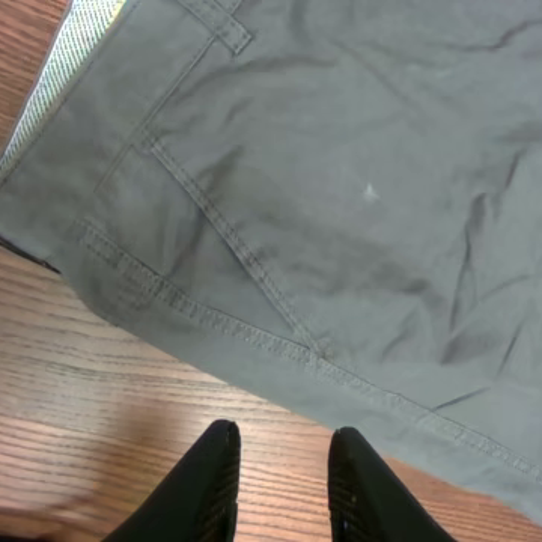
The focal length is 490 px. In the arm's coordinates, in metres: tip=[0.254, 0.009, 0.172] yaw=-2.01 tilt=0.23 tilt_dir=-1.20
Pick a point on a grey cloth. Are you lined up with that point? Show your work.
Grey cloth: at (408, 202)
Spot straight below the gripper: (234, 247)
Error right in the picture: about 0.094 m
Error up in the picture: about 0.021 m
Picture right, in the arm's axes = (cos(yaw), sin(yaw)) = (cos(-2.01), sin(-2.01)) = (-0.425, -0.905)
Picture up, in the arm's axes = (-sin(yaw), cos(yaw)) = (0.905, -0.425)
Move = error right * picture right + error up * picture up = 0.094 * (-0.425, -0.905) + 0.021 * (0.905, -0.425) = (-0.021, -0.094) m
Goal = tip + move = (0.254, 0.009) + (-0.021, -0.094) = (0.233, -0.085) m
Distance to move = sqrt((-0.021)^2 + (-0.094)^2) = 0.096 m
Lined up (within 0.02 m)? 0.096 >= 0.02, so no
